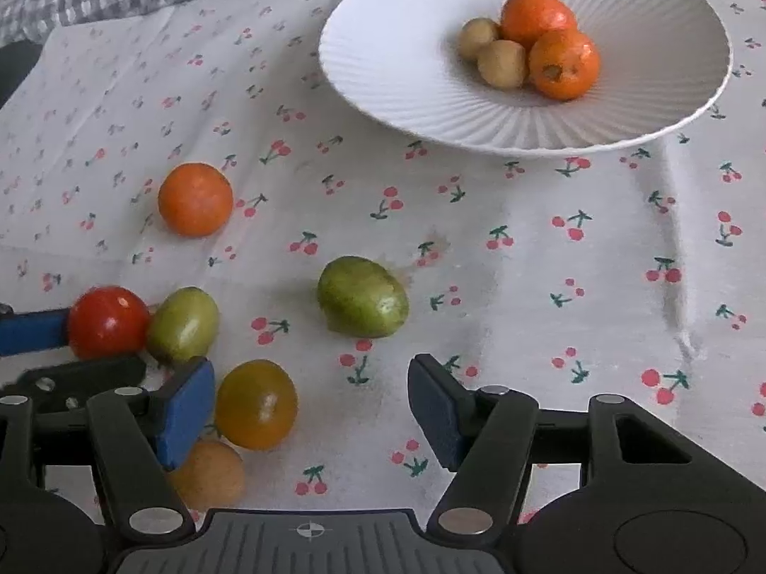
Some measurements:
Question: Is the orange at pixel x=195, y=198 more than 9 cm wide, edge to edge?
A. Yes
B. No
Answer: B.

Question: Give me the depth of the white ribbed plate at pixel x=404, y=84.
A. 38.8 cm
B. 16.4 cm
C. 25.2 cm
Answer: C.

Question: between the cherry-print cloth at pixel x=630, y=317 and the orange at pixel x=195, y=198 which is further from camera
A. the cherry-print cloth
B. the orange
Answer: B.

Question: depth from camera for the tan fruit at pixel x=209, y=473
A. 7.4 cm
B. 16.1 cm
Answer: B.

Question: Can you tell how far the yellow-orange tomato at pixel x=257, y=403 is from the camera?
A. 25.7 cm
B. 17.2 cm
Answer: B.

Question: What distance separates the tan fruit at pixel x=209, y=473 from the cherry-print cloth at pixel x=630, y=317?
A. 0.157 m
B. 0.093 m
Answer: A.

